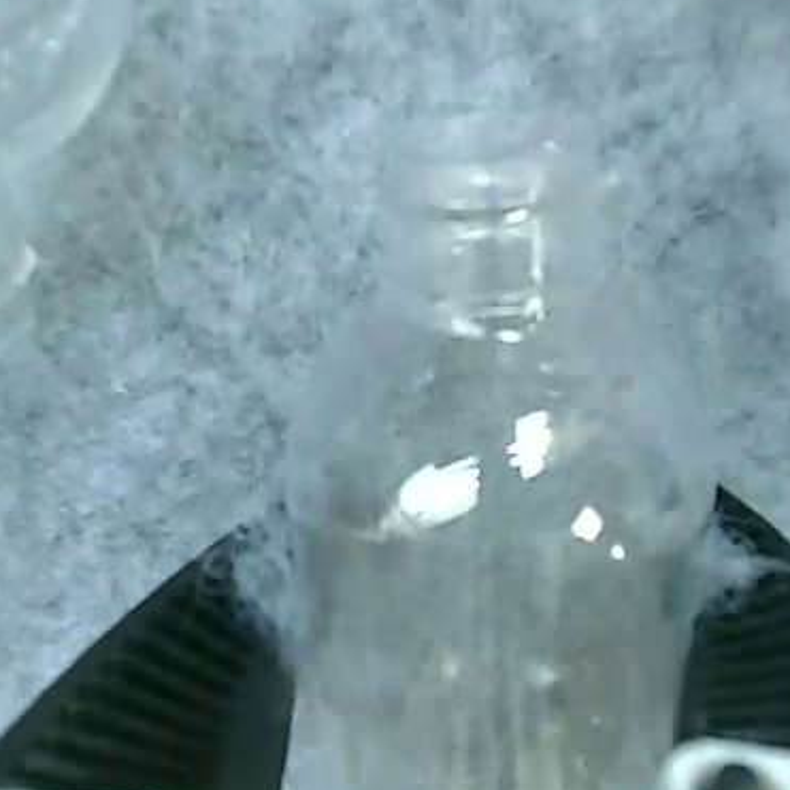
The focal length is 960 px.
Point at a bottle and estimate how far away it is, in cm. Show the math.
Location: (501, 486)
Opposite edges: (288, 500), (710, 500)
Size in pixels = 710 - 288 = 422 px
Actual size ~ 5.2 cm
Distance = focal length * actual size / size in pixels = 960 * 5.2 / 422 = 11.8 cm
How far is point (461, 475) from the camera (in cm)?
11.7
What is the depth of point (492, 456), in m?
0.117
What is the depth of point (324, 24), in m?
0.097
